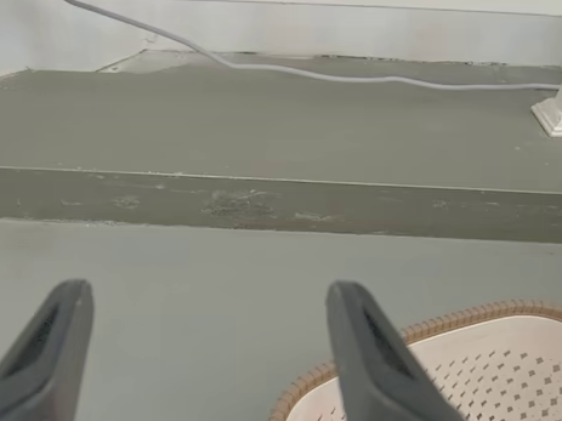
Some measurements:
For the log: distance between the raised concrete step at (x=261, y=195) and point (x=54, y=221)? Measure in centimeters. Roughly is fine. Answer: 25 cm
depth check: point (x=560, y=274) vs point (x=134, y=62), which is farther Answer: Point (x=134, y=62)
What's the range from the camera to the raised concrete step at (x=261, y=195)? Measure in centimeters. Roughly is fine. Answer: 69 cm
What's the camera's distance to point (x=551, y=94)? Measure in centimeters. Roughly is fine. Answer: 90 cm
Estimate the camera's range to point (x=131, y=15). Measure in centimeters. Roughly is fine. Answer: 84 cm
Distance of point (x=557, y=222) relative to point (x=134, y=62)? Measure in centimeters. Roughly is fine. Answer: 59 cm
